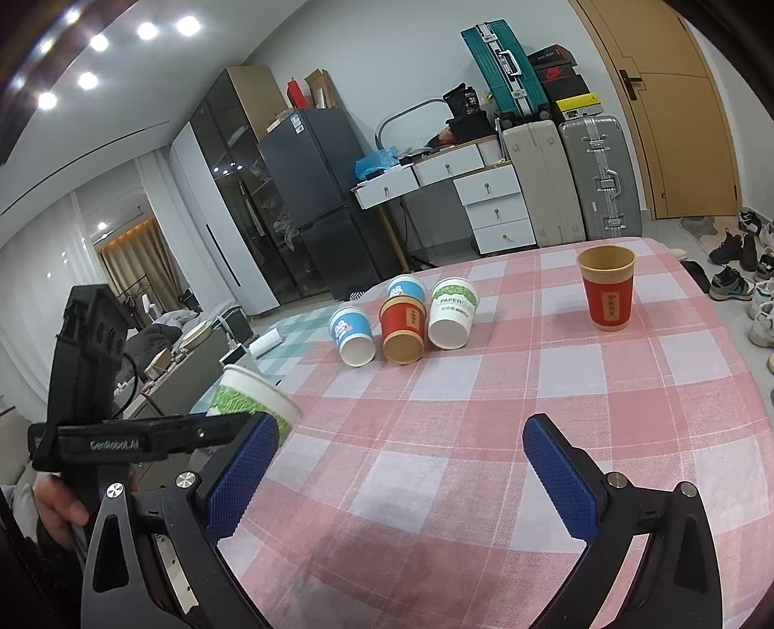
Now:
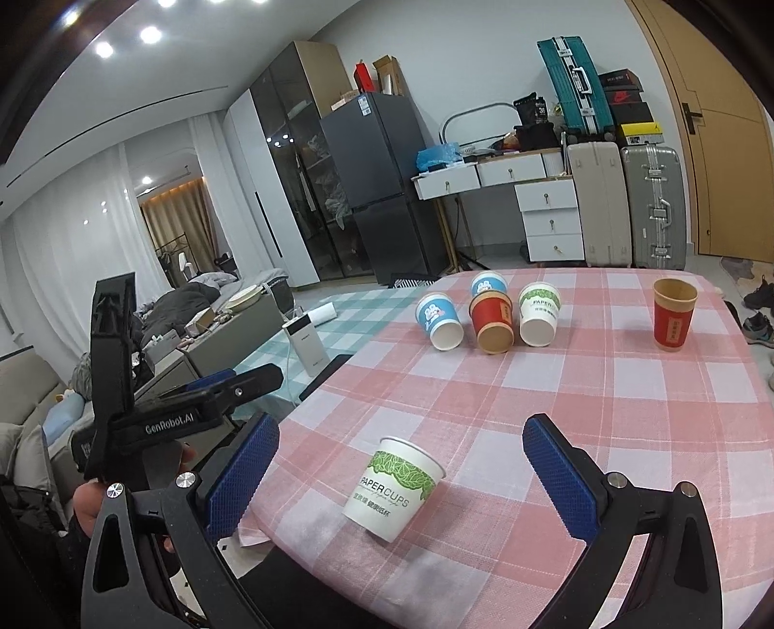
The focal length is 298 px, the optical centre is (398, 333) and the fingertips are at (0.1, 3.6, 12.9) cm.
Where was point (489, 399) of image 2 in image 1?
[394, 416]
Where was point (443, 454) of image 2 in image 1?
[344, 481]
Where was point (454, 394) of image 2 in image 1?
[361, 413]
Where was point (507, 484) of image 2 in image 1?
[401, 511]
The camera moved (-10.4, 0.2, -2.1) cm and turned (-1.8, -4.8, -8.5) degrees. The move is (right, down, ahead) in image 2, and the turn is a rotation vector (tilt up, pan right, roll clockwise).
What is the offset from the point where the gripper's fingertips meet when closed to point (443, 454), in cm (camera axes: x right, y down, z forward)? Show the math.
Same point in image 1: (344, 481)
Lens distortion: too large to triangulate
Estimated depth ≈ 31.1 cm
Right of the camera ≈ 5.0 cm
Down from the camera ≈ 13.4 cm
Offset = (right, down, depth) − fingertips = (5.0, 13.4, 31.1) − (0.1, 3.6, 12.9) = (4.9, 9.8, 18.2) cm
Between the fingers? no
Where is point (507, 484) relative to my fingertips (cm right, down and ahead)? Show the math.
Same point in image 1: (401, 511)
Lens distortion: too large to triangulate
Estimated depth ≈ 25.2 cm
Right of the camera ≈ 10.6 cm
Down from the camera ≈ 14.8 cm
Offset = (right, down, depth) − fingertips = (10.6, 14.8, 25.2) − (0.1, 3.6, 12.9) = (10.5, 11.2, 12.3) cm
Between the fingers? no
